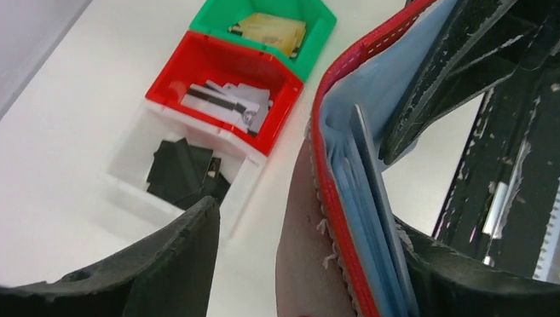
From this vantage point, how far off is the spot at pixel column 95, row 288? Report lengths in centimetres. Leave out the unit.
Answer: 6.2
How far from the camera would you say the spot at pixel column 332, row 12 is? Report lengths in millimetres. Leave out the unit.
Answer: 590
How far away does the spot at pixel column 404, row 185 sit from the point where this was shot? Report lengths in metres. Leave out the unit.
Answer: 0.477
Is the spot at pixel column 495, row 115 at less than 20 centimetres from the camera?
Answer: No
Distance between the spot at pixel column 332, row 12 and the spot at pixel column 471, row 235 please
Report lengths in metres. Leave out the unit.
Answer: 0.391
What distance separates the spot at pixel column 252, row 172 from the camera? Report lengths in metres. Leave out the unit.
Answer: 0.483
